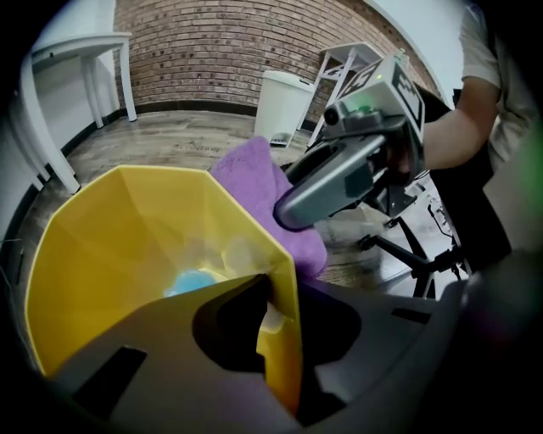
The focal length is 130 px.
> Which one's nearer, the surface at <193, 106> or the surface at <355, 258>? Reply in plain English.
The surface at <355, 258> sits closer.
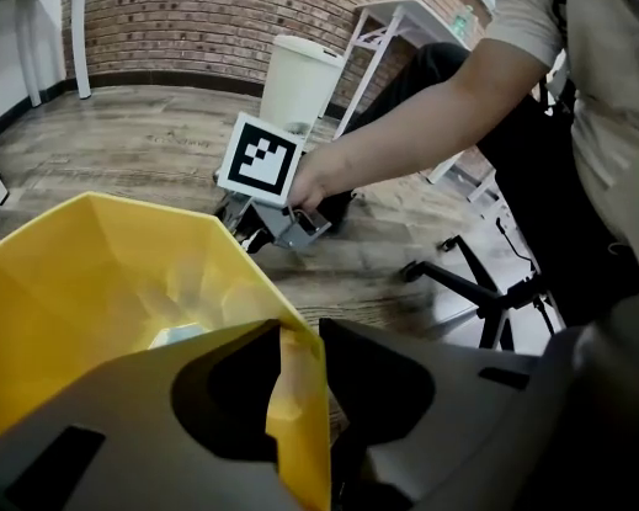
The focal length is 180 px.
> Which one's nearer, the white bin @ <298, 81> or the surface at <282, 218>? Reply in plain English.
The surface at <282, 218> sits closer.
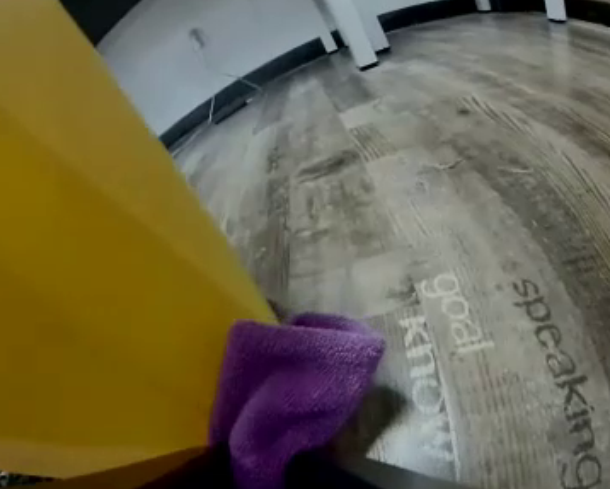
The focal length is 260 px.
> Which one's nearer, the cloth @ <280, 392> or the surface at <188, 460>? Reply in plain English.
The surface at <188, 460> sits closer.
